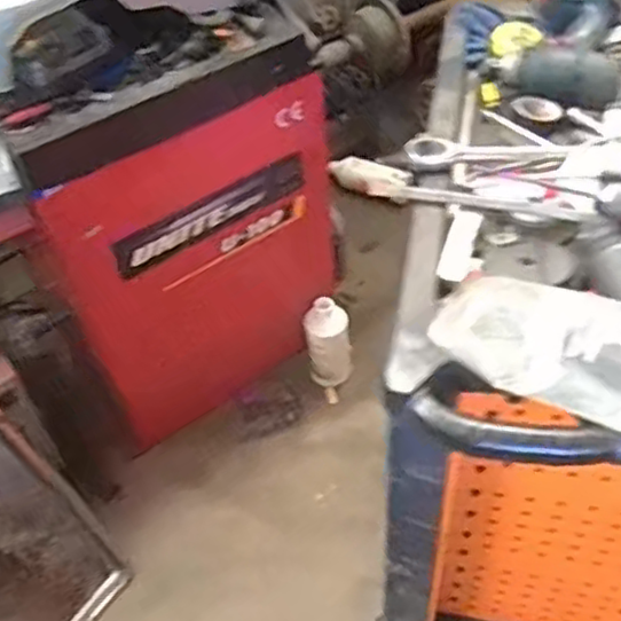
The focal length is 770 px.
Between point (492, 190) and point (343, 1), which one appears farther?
point (343, 1)

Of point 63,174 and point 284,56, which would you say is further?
point 284,56

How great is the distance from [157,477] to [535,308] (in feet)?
4.569

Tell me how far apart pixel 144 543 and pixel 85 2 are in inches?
45.63

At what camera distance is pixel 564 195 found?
81.8 centimetres

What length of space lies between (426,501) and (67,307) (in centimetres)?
85.9

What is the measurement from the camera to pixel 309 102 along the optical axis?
4.759 feet

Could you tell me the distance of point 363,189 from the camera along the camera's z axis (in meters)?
2.323

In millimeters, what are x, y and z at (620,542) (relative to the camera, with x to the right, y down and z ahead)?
(406, 303, 1010)

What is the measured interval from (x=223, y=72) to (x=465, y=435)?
866mm

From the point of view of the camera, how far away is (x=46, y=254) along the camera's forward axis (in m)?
1.371

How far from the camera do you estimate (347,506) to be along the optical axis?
5.703ft

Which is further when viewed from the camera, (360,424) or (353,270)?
(353,270)

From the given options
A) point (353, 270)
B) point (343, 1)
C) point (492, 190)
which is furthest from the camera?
point (343, 1)

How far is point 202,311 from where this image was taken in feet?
5.440

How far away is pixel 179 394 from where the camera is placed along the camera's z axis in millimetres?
1789

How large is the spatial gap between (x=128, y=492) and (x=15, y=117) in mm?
1015

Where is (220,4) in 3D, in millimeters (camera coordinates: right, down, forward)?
(-154, -524, 1294)

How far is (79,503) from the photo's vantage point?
1553 mm

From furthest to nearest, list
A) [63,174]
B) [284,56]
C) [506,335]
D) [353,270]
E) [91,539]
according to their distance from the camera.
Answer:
[353,270]
[91,539]
[284,56]
[63,174]
[506,335]

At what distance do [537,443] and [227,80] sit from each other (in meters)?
0.891

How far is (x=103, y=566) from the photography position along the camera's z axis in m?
1.586

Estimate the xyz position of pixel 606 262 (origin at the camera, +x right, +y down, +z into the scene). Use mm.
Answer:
(299, -48, 761)
